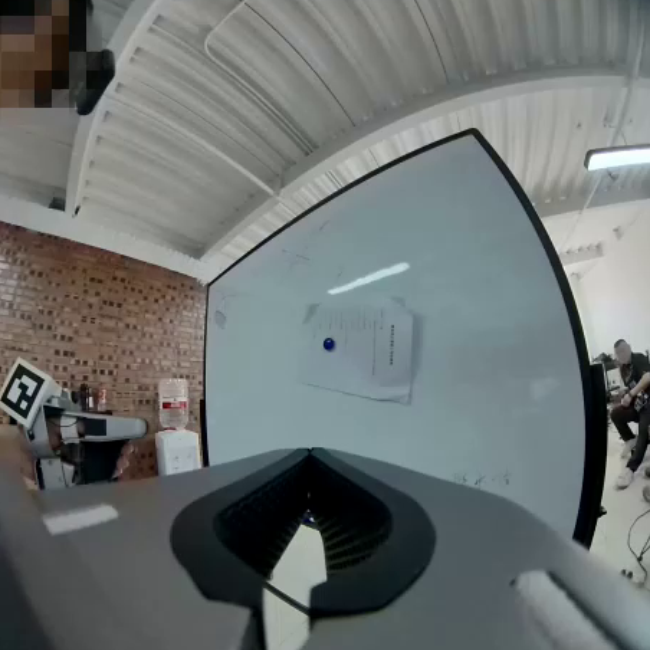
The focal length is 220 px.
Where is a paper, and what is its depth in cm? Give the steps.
Location: (354, 347)
Edges: (354, 394), (357, 307)
Apparent span = √((357 - 354)² + (394 - 307)²) = 87 px
Physical span ≈ 19.6 cm
Distance from the camera = focal length · physical span / apparent span = 220 · 19.6 / 87 = 49.6 cm
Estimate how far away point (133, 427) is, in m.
0.204
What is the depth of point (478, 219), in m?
0.315
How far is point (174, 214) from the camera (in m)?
1.666
